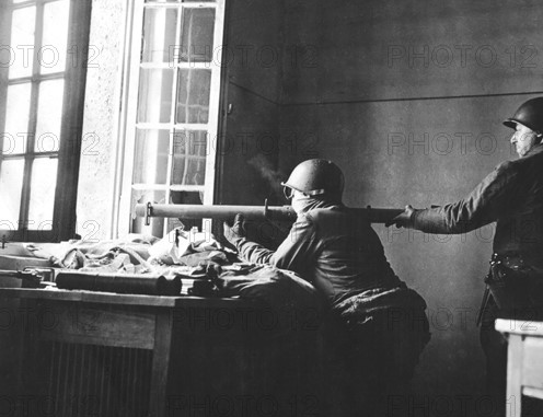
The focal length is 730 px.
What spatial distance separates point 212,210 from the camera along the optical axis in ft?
16.2

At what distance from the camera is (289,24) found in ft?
23.9

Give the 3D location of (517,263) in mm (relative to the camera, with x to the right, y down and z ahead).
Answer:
(1358, 303, 4000)

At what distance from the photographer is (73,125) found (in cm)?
526

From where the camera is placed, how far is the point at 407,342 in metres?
4.43

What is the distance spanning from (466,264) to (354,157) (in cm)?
144

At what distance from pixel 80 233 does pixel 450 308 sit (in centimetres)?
320

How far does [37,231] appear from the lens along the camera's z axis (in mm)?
4991

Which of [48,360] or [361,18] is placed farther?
[361,18]

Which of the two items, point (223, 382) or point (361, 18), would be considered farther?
point (361, 18)

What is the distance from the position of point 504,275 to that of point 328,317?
3.44ft

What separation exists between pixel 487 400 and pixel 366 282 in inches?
78.3

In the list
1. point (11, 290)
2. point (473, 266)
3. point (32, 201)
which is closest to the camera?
point (11, 290)

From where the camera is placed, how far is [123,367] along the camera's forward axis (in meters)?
3.77

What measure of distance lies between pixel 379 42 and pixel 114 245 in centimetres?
352

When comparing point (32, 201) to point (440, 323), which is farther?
point (440, 323)

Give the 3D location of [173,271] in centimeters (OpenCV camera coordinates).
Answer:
(-54, 35, 401)

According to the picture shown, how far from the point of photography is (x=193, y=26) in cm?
548

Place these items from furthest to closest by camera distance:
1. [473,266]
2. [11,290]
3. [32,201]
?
[473,266], [32,201], [11,290]

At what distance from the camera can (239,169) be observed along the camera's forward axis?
20.5 feet

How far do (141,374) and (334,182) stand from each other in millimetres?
1787

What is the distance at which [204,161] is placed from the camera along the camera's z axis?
211 inches

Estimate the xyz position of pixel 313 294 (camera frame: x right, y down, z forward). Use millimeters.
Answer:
(239, 491, 4113)
